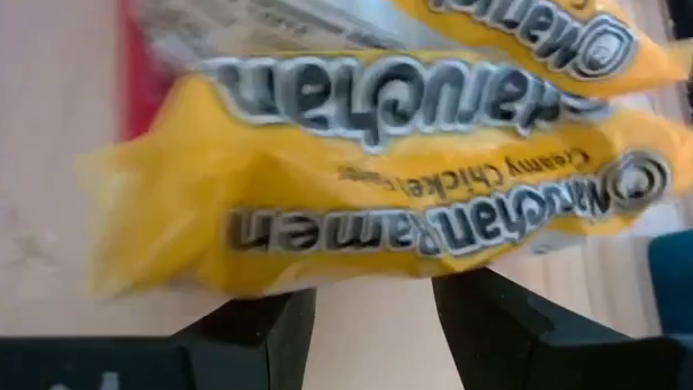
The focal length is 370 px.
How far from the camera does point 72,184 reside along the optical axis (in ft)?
0.397

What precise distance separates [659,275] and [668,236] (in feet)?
0.092

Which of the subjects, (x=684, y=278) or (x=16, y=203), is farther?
(x=684, y=278)

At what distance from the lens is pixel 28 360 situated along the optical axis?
0.112 ft

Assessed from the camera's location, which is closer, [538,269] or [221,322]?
[221,322]

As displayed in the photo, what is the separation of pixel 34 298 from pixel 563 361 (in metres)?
0.140

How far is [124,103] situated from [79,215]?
4.4 centimetres

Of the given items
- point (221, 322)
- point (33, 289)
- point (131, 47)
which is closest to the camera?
point (221, 322)

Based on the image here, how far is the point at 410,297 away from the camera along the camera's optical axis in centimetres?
16.8

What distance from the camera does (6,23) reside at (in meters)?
0.124

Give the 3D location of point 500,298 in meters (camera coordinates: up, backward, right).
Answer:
(-0.020, -0.072, 0.030)

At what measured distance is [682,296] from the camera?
239 millimetres

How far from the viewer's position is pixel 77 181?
4.80 inches

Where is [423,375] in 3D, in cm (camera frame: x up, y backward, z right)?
(-8.1, -16.2, 3.4)

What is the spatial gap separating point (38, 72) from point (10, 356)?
13.1cm

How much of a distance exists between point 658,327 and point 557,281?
10.2 centimetres

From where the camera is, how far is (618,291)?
0.238m

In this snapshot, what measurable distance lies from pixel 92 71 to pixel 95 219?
5.5 centimetres

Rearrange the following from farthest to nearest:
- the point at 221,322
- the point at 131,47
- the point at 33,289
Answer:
the point at 131,47 → the point at 33,289 → the point at 221,322

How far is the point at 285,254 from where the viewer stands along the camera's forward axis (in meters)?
0.065

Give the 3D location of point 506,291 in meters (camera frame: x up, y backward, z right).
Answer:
(-0.020, -0.075, 0.033)

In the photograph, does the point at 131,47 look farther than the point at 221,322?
Yes

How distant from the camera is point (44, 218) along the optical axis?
0.116 meters
